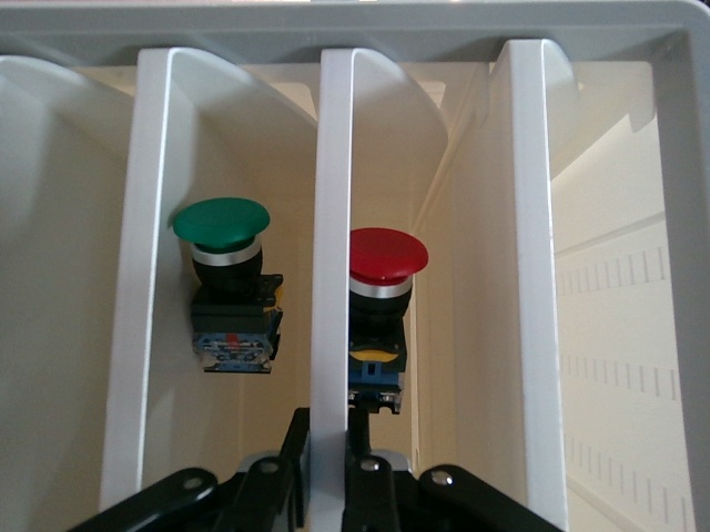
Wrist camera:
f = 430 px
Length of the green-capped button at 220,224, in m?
about 0.037 m
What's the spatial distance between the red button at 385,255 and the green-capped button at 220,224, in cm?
about 6.8 cm
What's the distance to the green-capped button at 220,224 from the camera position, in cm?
about 17.4 cm
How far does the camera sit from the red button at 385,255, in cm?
about 16.8 cm
